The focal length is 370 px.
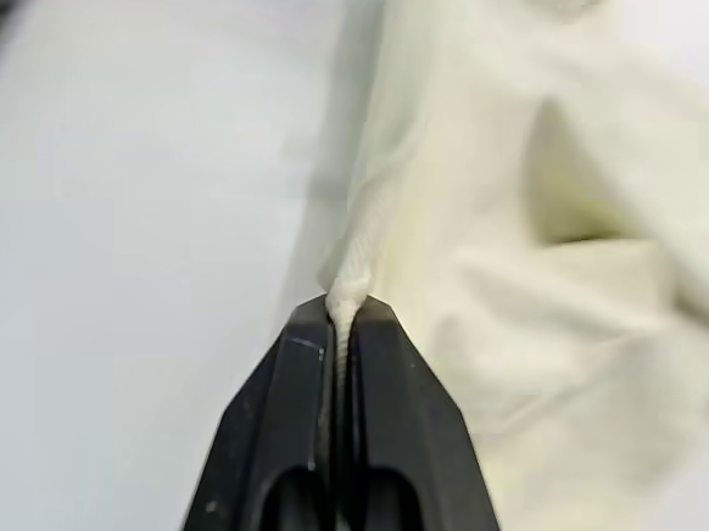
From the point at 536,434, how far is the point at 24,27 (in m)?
0.255

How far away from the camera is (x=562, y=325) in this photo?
0.136 meters

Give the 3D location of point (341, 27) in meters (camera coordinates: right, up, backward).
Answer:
(-0.007, 0.128, -0.204)

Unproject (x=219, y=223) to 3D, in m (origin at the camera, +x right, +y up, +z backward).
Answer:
(-0.053, 0.017, -0.145)

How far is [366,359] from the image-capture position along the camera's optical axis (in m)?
0.066

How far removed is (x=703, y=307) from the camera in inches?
6.28

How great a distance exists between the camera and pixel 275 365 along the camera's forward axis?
65 mm

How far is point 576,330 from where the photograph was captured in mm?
137

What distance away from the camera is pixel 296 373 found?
0.064m

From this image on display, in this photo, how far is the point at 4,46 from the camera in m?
0.147

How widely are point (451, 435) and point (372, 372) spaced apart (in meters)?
0.016

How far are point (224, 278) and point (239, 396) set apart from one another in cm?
8.2

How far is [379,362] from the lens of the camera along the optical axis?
0.215 feet

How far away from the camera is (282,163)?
16.3 centimetres

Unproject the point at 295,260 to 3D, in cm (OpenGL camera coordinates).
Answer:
(-2.4, 0.2, -14.6)
